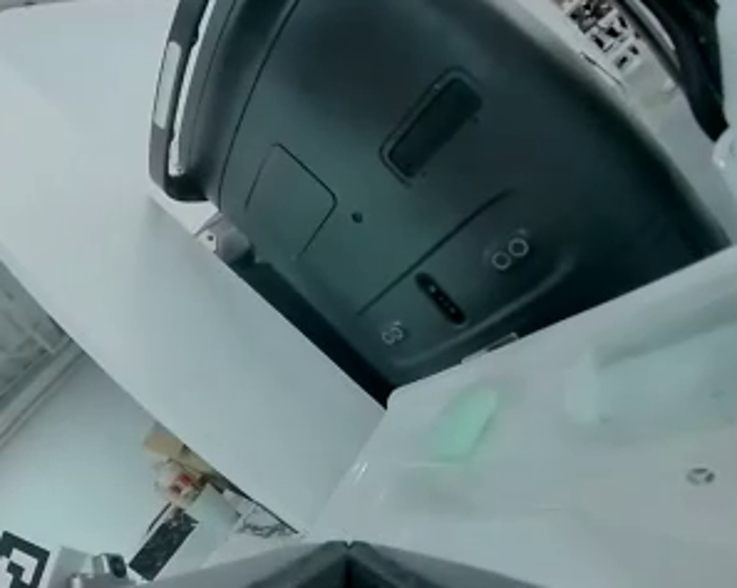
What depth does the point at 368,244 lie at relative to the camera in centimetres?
50.9

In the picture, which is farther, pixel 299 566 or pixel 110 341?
pixel 110 341

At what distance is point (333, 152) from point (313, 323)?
1.069 ft

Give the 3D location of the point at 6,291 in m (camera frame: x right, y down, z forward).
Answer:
(-2.489, -0.133, 1.982)

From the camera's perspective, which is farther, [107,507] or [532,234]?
[107,507]

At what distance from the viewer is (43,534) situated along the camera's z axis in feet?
7.683

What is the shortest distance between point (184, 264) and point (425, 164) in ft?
1.298

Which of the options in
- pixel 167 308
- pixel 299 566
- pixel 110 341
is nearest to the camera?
pixel 299 566

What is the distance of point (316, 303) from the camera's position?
2.114 ft

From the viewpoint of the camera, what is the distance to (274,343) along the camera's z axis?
58.2cm

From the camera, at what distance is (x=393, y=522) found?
0.325 metres

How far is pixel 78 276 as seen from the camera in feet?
1.555

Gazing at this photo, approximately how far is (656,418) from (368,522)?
277 millimetres

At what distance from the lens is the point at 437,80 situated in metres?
0.369

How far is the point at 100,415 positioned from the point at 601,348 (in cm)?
419.4

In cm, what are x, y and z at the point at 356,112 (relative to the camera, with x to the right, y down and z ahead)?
(-1.2, -20.6, 41.9)

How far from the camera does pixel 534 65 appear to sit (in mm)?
344

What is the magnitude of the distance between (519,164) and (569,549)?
0.351 metres

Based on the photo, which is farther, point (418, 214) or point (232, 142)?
point (232, 142)

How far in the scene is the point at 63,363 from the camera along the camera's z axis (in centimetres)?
308.8

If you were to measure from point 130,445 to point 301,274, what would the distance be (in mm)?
3626

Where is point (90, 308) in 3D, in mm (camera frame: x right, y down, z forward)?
(-399, 8, 465)

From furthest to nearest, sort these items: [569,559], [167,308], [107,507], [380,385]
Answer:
1. [107,507]
2. [380,385]
3. [167,308]
4. [569,559]
